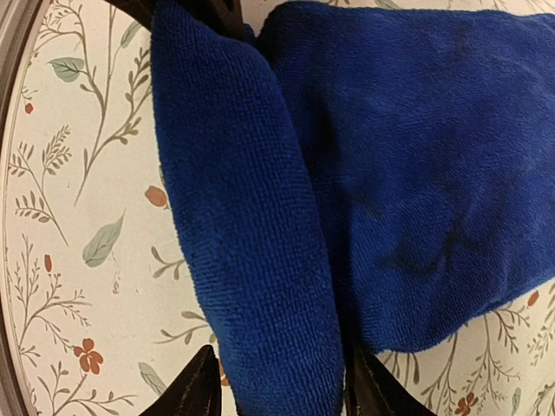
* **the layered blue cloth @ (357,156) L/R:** right
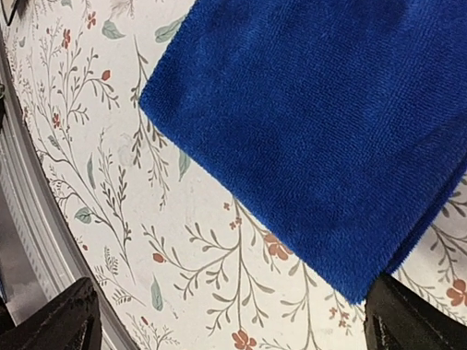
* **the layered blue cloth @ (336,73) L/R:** right
